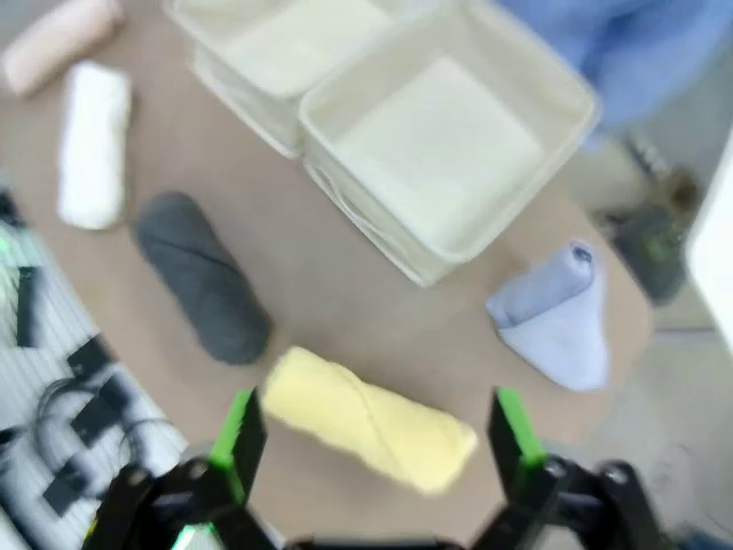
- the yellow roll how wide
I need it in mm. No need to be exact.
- Approximately 78 mm
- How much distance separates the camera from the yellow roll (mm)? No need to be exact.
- Approximately 403 mm
